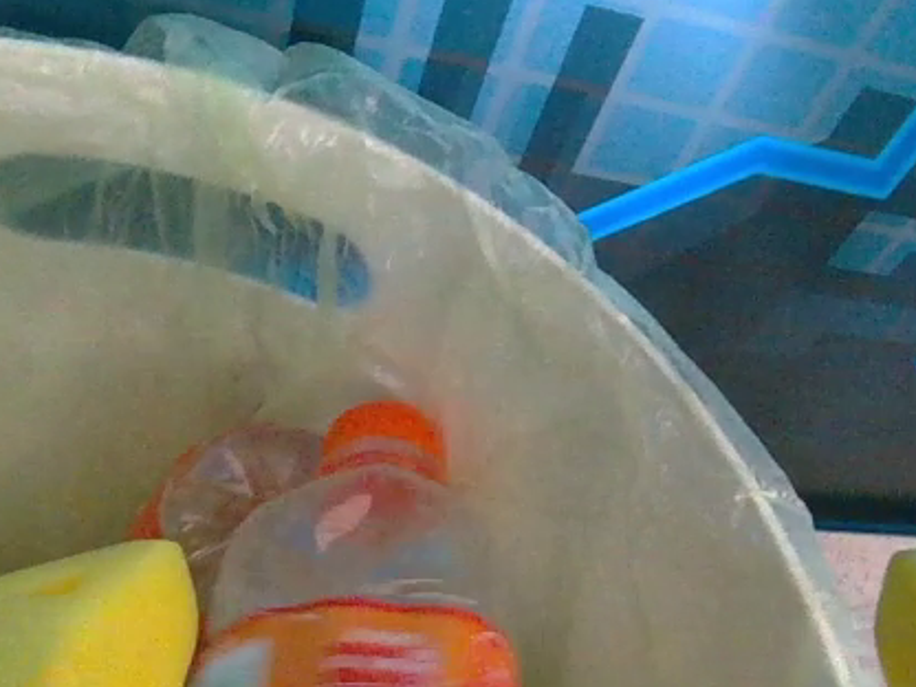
Fingertips to the bin at pixel column 699, row 498: how far? Give it in inches. A rough figure will do.
3

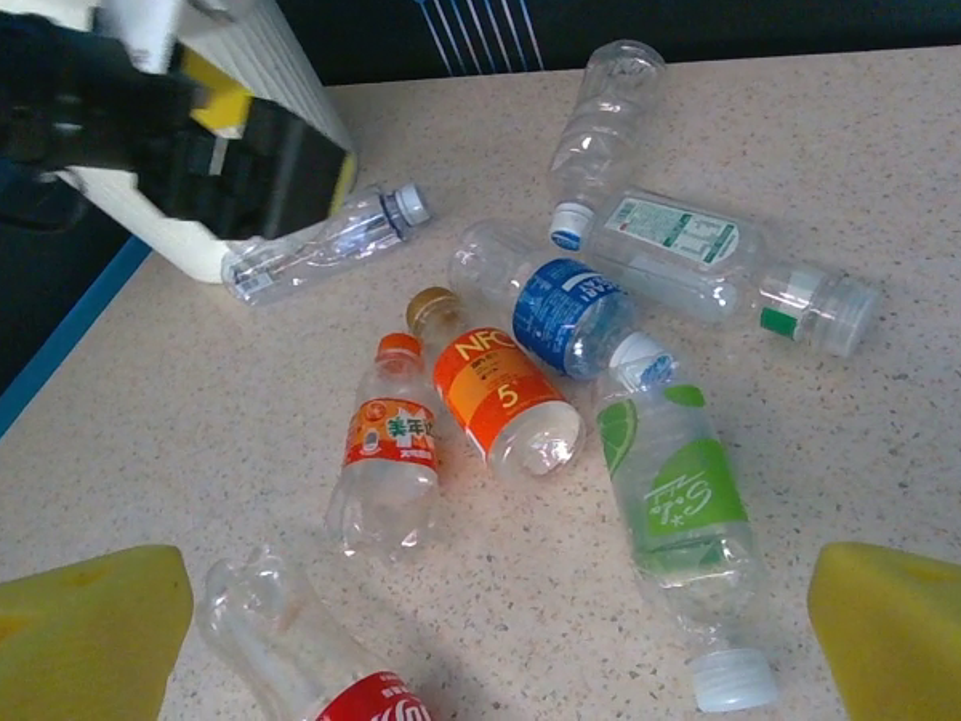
Fingertips to the green-labelled bottle at pixel column 678, row 505: how far? Give it in inches. A rough figure will do.
8

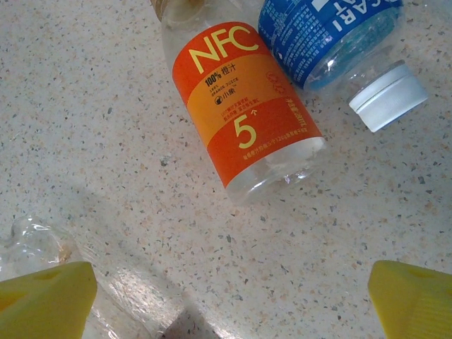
Fingertips to the orange NFC bottle at pixel column 246, row 113: how far? Give it in inches. A rough figure will do.
3

